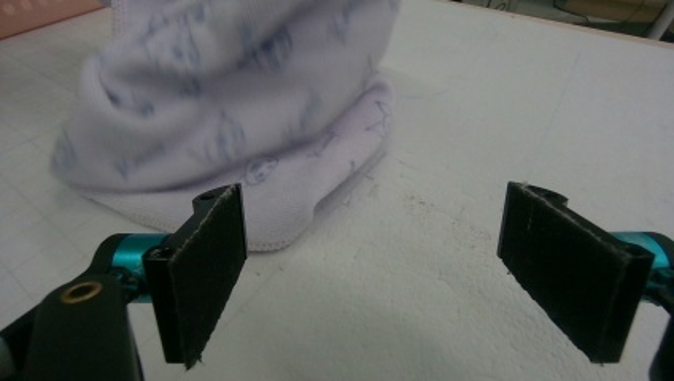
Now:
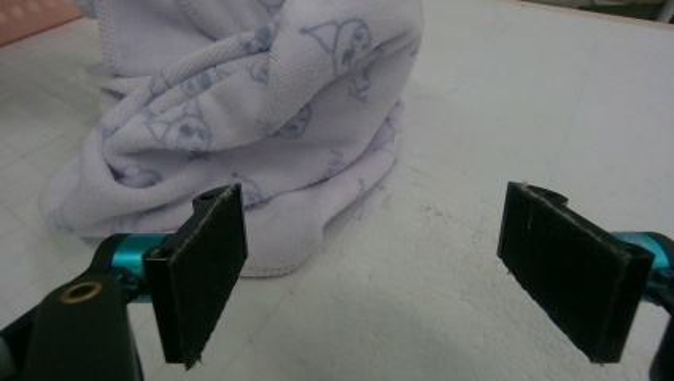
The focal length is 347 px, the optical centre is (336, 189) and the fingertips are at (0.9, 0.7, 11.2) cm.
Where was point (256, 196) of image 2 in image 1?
[252, 176]
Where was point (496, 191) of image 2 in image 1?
[478, 184]
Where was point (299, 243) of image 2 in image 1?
[291, 221]
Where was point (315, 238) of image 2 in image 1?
[306, 217]
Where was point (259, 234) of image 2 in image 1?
[254, 210]
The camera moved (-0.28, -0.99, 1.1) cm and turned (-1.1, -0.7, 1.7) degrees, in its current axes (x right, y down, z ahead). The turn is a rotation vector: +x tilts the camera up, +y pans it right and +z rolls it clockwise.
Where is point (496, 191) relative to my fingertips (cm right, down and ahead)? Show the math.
Same point in image 1: (478, 184)
Lens distortion: small
Corrected for the turn = (478, 184) rotated by (1.1, 0.7, -1.7) degrees = (483, 173)
Parallax in y = 173 - 191 = -18 px
Pixels from centre = 173 - 189 = -16 px
Depth = (focal length · move down - pixels from centre · move ahead) / parallax = (347 · (-0.99) - (-16) · 1.1) / (-18) = (-343.53 - (-17.6)) / (-18) = -325.93 / (-18) = 18.1 cm
Right of the camera = (x - centre x) · depth / focal length = (496 - 336) · 18.1 / 347 = 8.3 cm
Down from the camera = (y - centre y) · depth / focal length = (191 - 189) · 18.1 / 347 = 0.1 cm
Offset = (right, down, depth) - fingertips = (8.3, 0.1, 18.1) - (0.9, 0.7, 11.2) = (7.4, -0.6, 6.9) cm
Between the fingers? no
